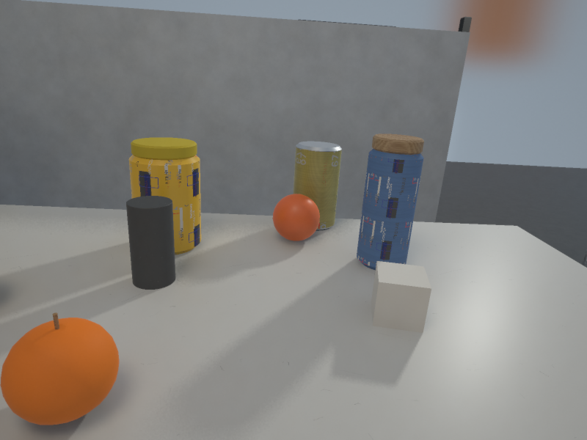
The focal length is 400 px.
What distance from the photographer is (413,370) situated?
30.9 centimetres

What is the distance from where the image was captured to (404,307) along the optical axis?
1.156ft

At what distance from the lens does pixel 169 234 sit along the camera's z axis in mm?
395

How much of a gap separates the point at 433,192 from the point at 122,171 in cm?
75.6

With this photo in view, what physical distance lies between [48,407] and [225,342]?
0.134 meters

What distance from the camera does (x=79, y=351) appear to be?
0.755ft

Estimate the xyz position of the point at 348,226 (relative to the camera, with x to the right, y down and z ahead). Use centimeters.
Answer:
(8.4, 1.1, 61.2)

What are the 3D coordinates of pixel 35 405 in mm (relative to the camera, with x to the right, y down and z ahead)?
(-141, 101, 218)

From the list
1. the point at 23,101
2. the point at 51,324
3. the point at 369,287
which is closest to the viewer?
the point at 51,324

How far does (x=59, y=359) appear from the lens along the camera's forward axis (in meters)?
0.223

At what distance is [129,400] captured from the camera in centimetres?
26.4

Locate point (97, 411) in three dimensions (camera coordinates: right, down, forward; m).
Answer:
(-0.125, 0.122, 0.255)

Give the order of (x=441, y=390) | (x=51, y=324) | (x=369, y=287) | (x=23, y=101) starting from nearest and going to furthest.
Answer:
(x=51, y=324) → (x=441, y=390) → (x=369, y=287) → (x=23, y=101)

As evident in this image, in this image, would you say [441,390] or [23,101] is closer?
[441,390]

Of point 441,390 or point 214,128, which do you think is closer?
point 441,390

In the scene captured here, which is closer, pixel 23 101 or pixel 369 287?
pixel 369 287

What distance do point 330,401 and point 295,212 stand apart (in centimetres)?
27.2

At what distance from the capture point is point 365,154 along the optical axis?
3.144 ft

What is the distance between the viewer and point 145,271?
1.291 feet

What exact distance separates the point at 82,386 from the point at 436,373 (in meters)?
0.245

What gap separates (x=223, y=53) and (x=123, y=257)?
0.575 m

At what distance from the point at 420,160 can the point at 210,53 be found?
61.8cm

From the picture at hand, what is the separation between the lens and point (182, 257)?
475 mm
